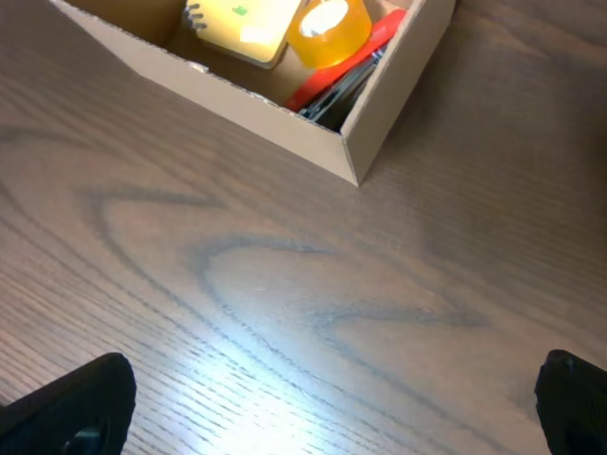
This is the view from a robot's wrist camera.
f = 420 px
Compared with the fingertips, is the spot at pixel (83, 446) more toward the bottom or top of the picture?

bottom

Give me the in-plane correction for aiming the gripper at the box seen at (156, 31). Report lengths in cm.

left: 13.1 centimetres and up: 7.7 centimetres

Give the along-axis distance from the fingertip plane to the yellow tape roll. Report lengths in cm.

approximately 21.7 centimetres

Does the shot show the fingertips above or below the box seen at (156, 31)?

below

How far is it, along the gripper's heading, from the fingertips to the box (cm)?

approximately 27.3 centimetres

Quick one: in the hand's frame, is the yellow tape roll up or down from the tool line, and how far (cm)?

up: 7.5 centimetres

